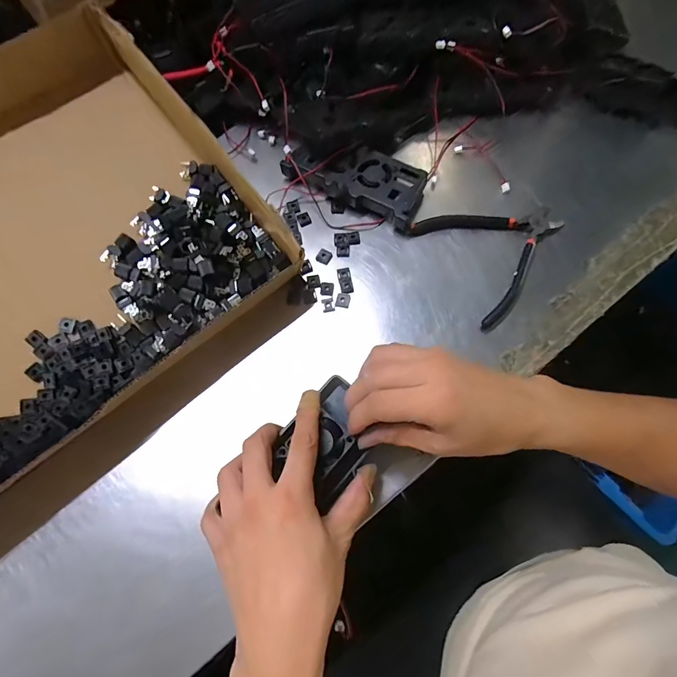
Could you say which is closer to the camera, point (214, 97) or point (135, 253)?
point (135, 253)

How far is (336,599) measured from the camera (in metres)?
0.227

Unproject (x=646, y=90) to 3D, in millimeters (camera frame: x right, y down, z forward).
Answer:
(333, -268, 409)

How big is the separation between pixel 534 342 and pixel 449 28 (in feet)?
1.166

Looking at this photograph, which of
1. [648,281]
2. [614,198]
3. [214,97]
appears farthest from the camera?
[648,281]

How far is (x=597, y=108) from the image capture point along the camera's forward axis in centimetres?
42.5

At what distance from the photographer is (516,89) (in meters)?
0.424

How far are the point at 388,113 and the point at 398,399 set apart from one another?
35.3 centimetres

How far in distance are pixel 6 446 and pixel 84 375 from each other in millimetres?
83

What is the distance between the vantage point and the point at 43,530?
0.315 m

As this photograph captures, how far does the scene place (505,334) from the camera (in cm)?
34.4

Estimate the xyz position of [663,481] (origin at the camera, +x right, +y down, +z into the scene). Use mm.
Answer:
(247, 109, 287)

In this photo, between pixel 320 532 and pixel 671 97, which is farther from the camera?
pixel 671 97

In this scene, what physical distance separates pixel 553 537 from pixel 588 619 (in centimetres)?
15.0

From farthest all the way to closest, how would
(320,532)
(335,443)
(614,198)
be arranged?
1. (614,198)
2. (335,443)
3. (320,532)

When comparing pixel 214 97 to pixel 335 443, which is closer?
pixel 335 443

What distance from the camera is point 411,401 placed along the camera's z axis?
240mm

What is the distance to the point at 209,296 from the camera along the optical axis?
13.45 inches

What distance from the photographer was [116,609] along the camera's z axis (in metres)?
0.304

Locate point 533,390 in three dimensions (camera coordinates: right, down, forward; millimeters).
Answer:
(136, 36, 265)

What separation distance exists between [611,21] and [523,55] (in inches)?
6.90

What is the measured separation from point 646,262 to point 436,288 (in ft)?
0.681

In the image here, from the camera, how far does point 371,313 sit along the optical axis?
1.198 feet
